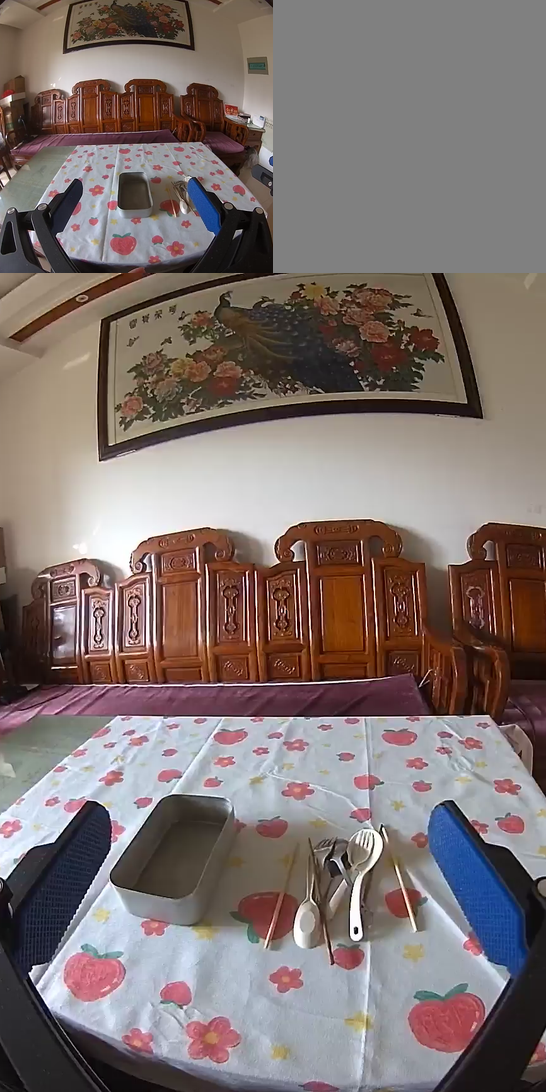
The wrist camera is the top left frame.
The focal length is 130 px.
Which is closer to the camera if you compare the surface at <210, 79> and the strawberry-print tablecloth at <135, 155>? Reply in plain English.
=> The nearer one is the strawberry-print tablecloth at <135, 155>.
Based on this photo, what's the distance between the carved wooden sofa at <103, 117> and the empty metal tin at <135, 194>? Reply in plain English.
=> It comes to 4.1 feet.
Tell me how far it is between the strawberry-print tablecloth at <135, 155> and the surface at <58, 60>. Reply in plain English.
=> About 5.7 feet, straight-line.
which is deeper the empty metal tin at <135, 194> or the carved wooden sofa at <103, 117>
Reply in plain English.
=> the carved wooden sofa
Which is nearer in depth, the surface at <58, 60> or the surface at <242, 125>? Reply in plain English.
=> I'd say the surface at <242, 125>.
please estimate depth for the surface at <91, 142>
Reply in plain English.
=> Close to 4.2 feet.
